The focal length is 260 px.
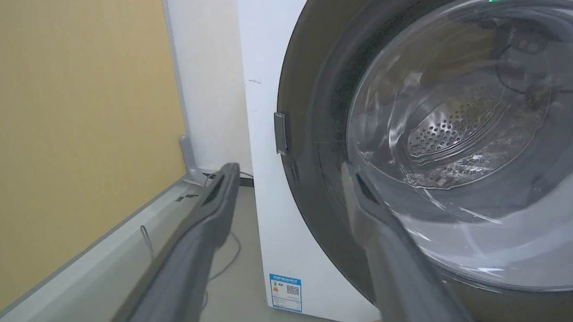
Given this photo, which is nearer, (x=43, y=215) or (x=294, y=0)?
(x=294, y=0)

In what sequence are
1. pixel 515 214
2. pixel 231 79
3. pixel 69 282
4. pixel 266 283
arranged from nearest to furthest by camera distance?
pixel 515 214 < pixel 266 283 < pixel 69 282 < pixel 231 79

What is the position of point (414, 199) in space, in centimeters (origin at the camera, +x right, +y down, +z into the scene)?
(20.8, 6.3, 41.3)

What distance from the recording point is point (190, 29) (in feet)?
2.98

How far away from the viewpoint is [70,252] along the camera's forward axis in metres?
0.70

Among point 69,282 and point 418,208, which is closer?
point 418,208

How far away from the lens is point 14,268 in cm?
59.4

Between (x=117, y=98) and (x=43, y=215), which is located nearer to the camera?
(x=43, y=215)

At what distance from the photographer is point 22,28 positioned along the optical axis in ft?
1.80

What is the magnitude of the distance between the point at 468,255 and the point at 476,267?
0.073 feet

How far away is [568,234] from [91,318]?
38.59 inches

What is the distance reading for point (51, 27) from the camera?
0.60 m

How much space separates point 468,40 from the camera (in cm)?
29.8

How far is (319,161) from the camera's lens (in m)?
0.38

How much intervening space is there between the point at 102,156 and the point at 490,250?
94.8cm

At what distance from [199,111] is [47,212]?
570 mm

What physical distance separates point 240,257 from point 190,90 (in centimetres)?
65.6

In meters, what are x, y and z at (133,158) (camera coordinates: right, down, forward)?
(-0.501, -0.008, 0.851)

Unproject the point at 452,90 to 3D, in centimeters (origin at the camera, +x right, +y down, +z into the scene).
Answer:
(22.9, -9.8, 34.3)

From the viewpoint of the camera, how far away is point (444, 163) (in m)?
0.39

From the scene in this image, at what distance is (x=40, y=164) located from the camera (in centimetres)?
62.1

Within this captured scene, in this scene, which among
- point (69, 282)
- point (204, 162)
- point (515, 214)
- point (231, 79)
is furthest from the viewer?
point (204, 162)

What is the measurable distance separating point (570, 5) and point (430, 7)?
0.14 metres
